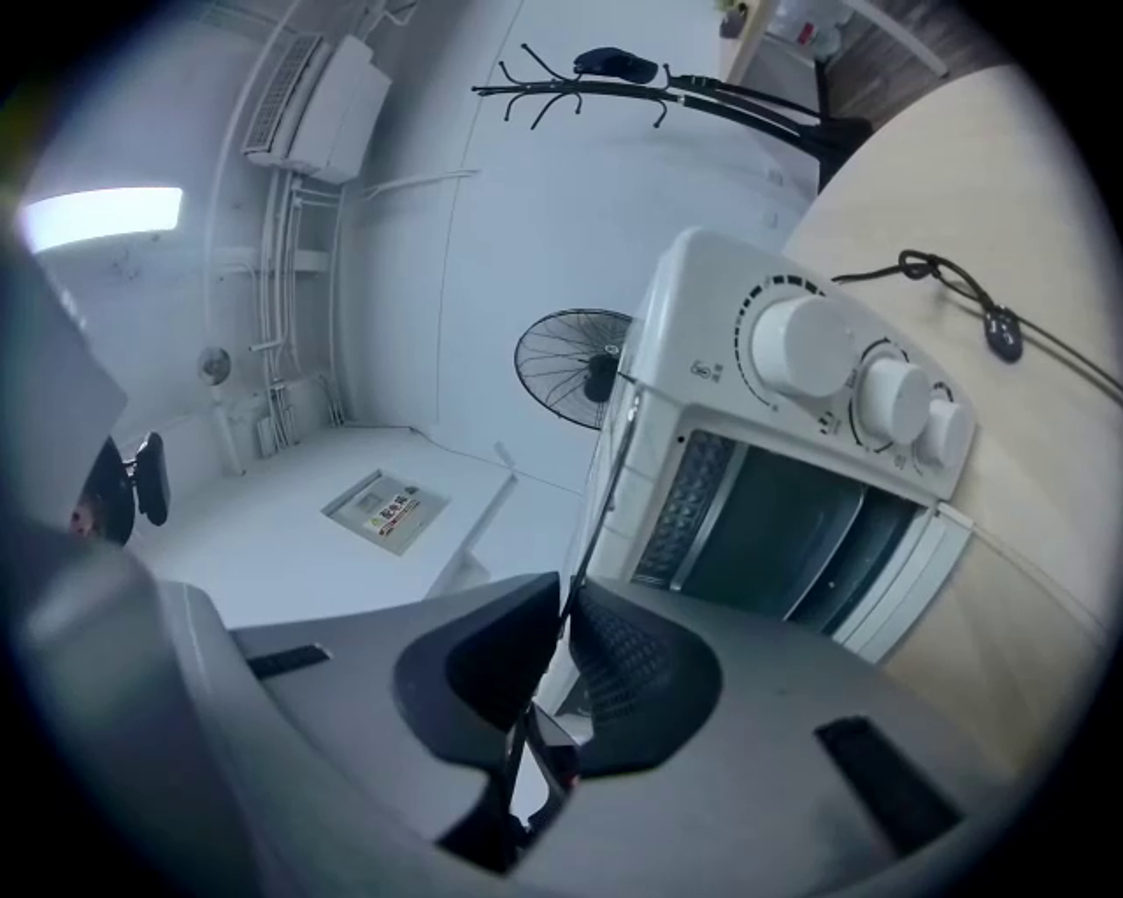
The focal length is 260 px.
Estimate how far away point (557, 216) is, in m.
1.161
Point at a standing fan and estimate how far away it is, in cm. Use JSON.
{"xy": [572, 363], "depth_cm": 111.3}
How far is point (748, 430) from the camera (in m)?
0.099
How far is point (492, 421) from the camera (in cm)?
171.3
